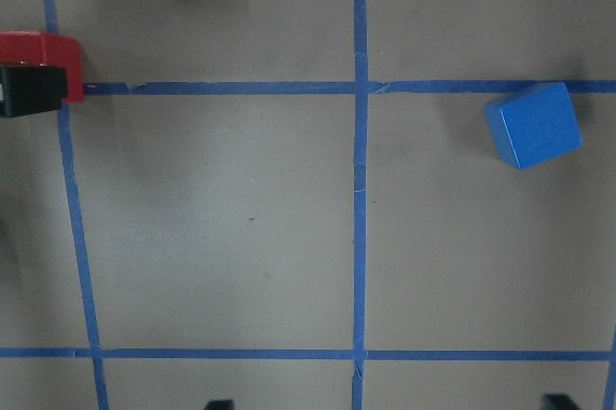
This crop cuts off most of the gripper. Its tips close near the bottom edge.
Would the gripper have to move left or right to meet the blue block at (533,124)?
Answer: That's right.
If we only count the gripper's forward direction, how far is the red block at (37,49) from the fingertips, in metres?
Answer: Close to 0.213 metres.
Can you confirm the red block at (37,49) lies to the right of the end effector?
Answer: Nope
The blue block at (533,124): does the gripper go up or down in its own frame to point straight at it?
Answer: You'd move up.
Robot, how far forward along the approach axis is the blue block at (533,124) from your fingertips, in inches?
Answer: About 8.4 inches along the axis.
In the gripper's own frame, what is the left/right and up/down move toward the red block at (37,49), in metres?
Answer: The gripper should go 0.233 metres to the left and 0.162 metres up.
